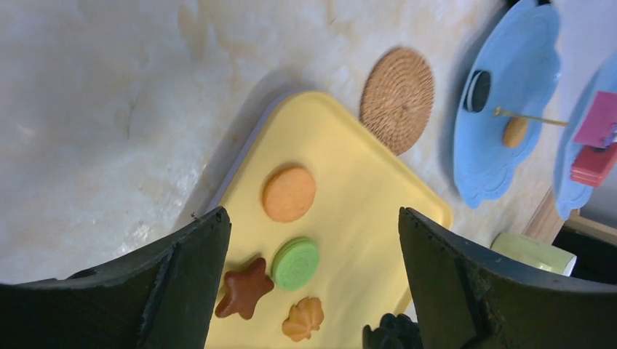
How wide does the hand have to open to take the orange cookie near column 289, row 188?
A) 10.5 cm B) 16.3 cm C) 6.8 cm D) 4.4 cm
Answer: D) 4.4 cm
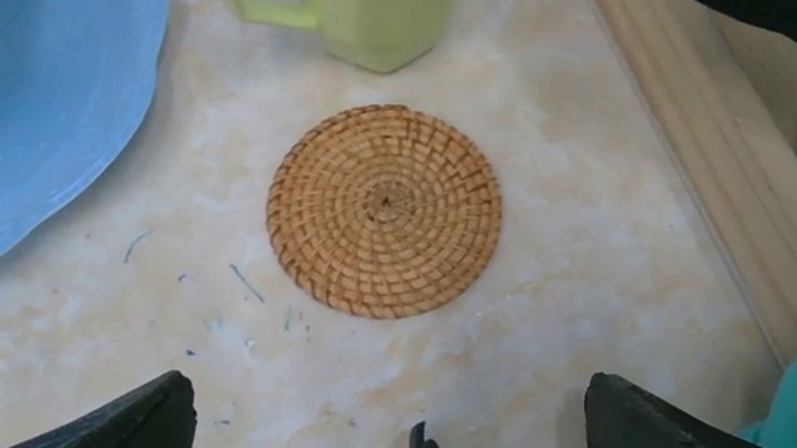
How wide does the hand have to open to take the cork coaster near column 385, row 191?
A) 10.7 cm B) 18.2 cm
Answer: A) 10.7 cm
